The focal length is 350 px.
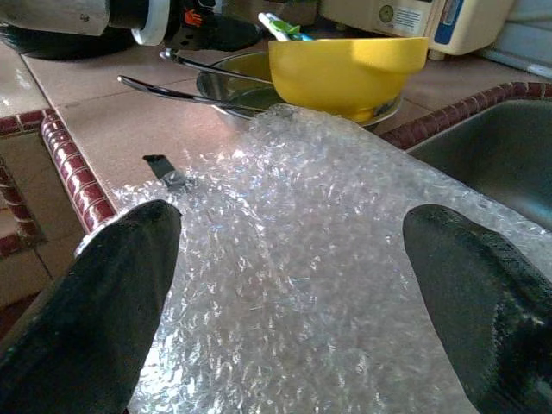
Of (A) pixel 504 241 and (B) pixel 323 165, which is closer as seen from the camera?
(A) pixel 504 241

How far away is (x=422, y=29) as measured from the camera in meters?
0.40

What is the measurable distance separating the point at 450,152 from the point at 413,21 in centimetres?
16.8

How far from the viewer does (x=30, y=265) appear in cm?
35.1

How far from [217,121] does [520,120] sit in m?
0.35

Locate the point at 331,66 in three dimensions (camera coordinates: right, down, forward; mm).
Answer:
(40, -89, 227)

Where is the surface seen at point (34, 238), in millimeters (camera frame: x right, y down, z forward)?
(-236, 38, 339)

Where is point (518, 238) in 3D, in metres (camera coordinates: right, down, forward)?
(0.106, 0.016, 0.145)

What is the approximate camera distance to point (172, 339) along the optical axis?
0.407 feet

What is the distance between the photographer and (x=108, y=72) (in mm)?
373

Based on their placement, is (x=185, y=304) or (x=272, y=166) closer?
(x=185, y=304)

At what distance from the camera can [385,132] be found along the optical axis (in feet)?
0.97

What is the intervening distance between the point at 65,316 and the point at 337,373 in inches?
3.31

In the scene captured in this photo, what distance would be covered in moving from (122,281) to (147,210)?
0.083 ft

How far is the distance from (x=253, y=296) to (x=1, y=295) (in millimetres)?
353

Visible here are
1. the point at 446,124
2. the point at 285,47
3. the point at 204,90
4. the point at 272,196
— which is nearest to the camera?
the point at 272,196

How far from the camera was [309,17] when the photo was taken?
48.6 cm

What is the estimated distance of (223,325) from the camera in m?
0.12

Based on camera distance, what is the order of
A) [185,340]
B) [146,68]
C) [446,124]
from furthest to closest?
1. [146,68]
2. [446,124]
3. [185,340]

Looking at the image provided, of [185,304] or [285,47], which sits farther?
[285,47]

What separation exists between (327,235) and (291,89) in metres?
0.14

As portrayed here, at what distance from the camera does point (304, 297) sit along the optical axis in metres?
0.13

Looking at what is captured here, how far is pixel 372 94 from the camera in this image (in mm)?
238
